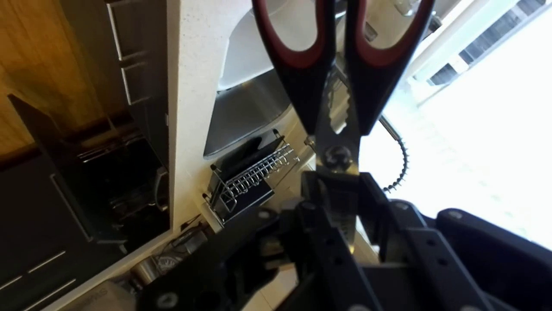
<question>What is the Euclidean distance between the spot at pixel [35, 177] and the dish rack at [254, 173]?
[1] 250 cm
[2] 137 cm
[3] 457 cm</question>
<answer>[2]</answer>
<question>Is the spot at pixel [35, 177] at less than 80 cm from the camera?
[1] Yes
[2] No</question>
<answer>[2]</answer>
<question>Of the dish rack at [254, 173] and the spot at pixel [202, 76], which lies nearer to the camera?
[1] the spot at pixel [202, 76]
[2] the dish rack at [254, 173]</question>
<answer>[1]</answer>
<question>Could you tell me how far apart the spot at pixel [460, 100] and the scissors at [338, 144] really are?
[1] 92 cm
[2] 61 cm
[3] 26 cm
[4] 40 cm</question>
<answer>[1]</answer>
